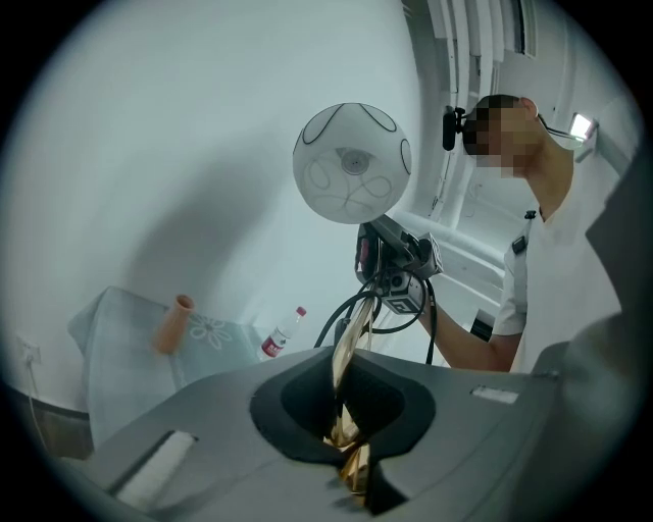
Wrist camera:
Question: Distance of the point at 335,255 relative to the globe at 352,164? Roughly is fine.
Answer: approximately 29 inches

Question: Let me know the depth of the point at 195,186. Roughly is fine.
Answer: approximately 11 inches

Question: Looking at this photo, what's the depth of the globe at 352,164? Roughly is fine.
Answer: approximately 5 inches

